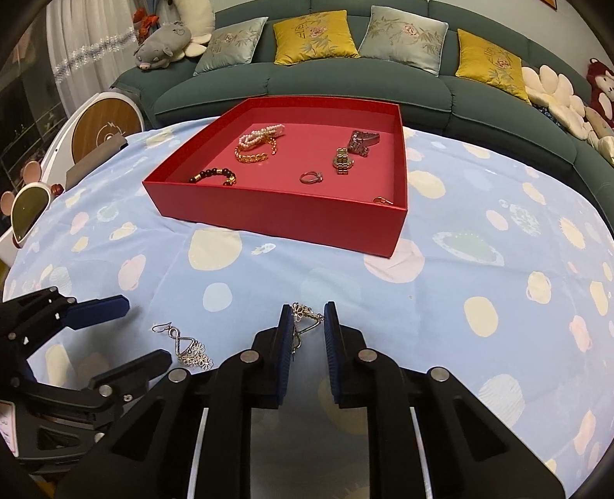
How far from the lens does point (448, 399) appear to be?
52 mm

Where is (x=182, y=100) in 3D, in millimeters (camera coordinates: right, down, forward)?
(-603, -718, 872)

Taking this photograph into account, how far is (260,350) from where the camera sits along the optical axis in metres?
0.085

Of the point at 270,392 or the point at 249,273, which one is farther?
the point at 249,273

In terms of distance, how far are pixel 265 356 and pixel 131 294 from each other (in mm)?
170

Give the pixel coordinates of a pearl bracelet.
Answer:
(261, 137)

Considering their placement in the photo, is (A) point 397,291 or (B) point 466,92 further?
(B) point 466,92

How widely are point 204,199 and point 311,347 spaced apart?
14.2 cm

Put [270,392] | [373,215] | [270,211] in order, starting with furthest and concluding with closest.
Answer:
[270,211] > [373,215] > [270,392]

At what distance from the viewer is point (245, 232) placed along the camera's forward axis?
0.664 ft

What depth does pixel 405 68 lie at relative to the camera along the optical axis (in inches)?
28.84

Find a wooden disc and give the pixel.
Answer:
(102,129)

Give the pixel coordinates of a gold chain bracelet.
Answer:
(252, 157)

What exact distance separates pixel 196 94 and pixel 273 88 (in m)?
0.404

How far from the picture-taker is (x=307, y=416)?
0.367 feet

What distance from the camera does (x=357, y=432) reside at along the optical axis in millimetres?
103

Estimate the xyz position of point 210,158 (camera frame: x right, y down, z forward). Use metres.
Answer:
(-0.130, -0.122, 0.287)

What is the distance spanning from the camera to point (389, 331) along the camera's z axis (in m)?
0.141

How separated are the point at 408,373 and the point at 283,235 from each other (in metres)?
0.144

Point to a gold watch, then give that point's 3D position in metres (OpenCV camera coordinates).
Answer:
[342,160], at (0.040, -0.099, 0.250)

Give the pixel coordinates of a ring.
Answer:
(311, 177)

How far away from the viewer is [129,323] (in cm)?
15.3

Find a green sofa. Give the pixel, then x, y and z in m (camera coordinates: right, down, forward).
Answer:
(346, 86), at (0.140, -0.577, 0.695)
